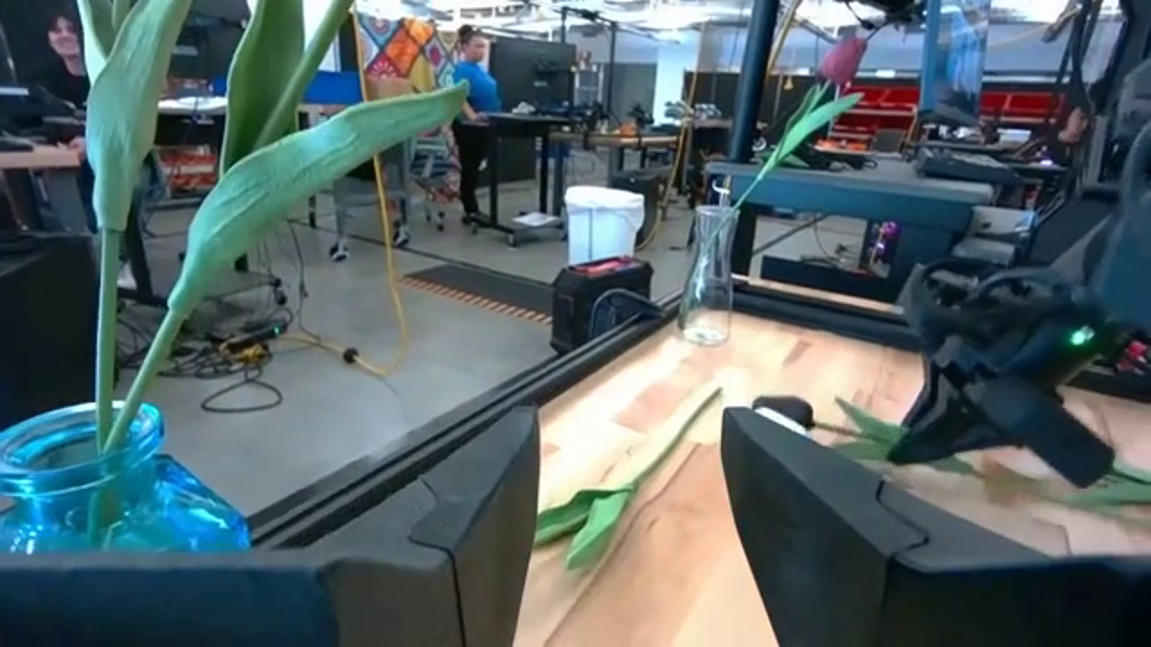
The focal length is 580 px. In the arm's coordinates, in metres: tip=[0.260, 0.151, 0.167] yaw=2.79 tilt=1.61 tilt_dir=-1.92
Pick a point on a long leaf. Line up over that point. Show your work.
Long leaf: at (270, 51)
Going straight down, the gripper lands: below the image
Gap right in the image ≈ -0.099 m
Gap up in the image ≈ 0.073 m
Image right, in the arm's axes = (cos(yaw), sin(yaw)) = (cos(2.79), sin(2.79)) = (-0.939, 0.344)
Image up, in the arm's axes = (-sin(yaw), cos(yaw)) = (-0.344, -0.939)
Move = gap right · image right + gap up · image up = -0.099 · (-0.939, 0.344) + 0.073 · (-0.344, -0.939) = (0.068, -0.103) m
New position = tip + move = (0.260, 0.151) + (0.068, -0.103) = (0.328, 0.048) m
Length of the move = √(0.068² + (-0.103)²) = 0.123 m
Lined up before the move (within 0.02 m)? 0.123 ≥ 0.02, so no
